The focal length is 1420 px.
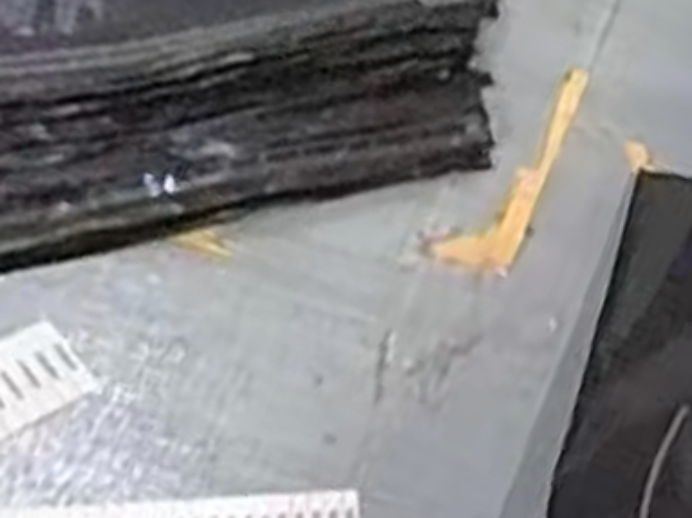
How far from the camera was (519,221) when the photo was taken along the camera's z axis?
26.17 inches

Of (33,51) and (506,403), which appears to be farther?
(33,51)

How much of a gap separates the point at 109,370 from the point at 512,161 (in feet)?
0.709

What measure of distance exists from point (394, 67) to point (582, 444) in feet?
0.721

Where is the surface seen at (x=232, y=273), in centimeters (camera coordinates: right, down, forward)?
(-5.0, 0.6, 64.0)

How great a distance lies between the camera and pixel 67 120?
66.2cm

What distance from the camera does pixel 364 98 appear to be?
672 millimetres

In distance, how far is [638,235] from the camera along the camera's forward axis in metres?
0.640

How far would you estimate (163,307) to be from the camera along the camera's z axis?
0.629 metres

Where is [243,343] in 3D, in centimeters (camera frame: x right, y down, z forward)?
(-4.3, 3.6, 61.5)

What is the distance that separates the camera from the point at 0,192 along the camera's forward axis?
64.6 cm

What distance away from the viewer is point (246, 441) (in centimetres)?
58.3

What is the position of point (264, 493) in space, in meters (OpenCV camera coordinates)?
(-0.031, 0.091, 0.567)

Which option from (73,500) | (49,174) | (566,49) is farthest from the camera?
(566,49)

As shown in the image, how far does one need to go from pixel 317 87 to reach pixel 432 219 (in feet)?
0.271

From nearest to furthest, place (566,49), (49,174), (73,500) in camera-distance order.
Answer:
(73,500) < (49,174) < (566,49)

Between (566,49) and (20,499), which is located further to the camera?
(566,49)

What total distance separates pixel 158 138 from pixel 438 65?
0.443 feet

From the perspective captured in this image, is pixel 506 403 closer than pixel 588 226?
Yes

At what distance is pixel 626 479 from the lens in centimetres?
52.8

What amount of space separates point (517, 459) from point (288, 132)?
0.633ft

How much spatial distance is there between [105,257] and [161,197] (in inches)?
1.41

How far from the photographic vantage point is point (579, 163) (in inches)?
27.23
